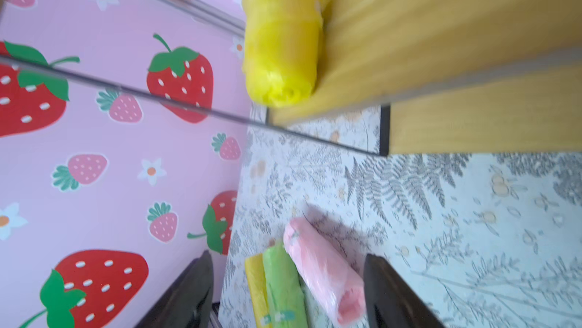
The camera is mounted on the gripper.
To line the hand up with the light green roll at column 286, row 297, how far left or right, and how far up or down? Answer in centimeters.
left 0.0 cm, down 27.3 cm

Please estimate the fingertips' distance from the pale pink roll at column 335, row 285. Answer in centimeters.
roughly 21.2 cm

Forward gap along the tool axis between gripper tips and the light green roll at column 286, row 297? Answer in centimeters.
roughly 16.0 cm

